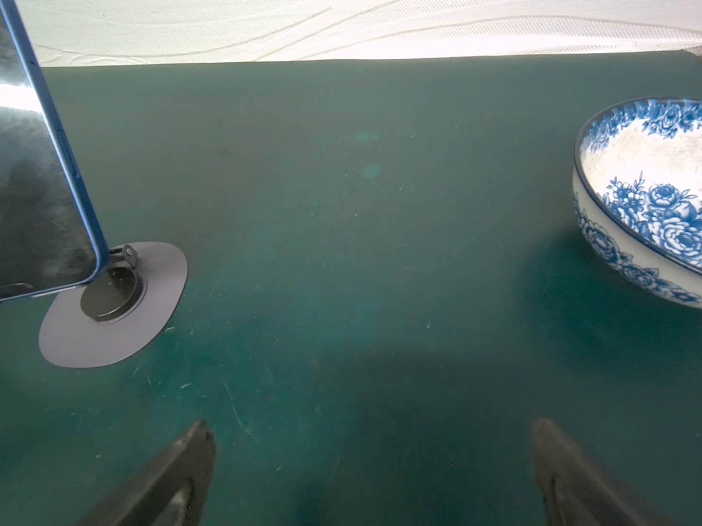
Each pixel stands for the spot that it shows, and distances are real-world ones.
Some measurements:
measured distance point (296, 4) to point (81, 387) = 37cm.
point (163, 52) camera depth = 41cm.
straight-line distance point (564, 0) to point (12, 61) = 42cm.
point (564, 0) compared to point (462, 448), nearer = Point (462, 448).
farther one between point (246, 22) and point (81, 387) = Point (246, 22).
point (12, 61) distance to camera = 13cm.
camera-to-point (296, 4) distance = 35cm.
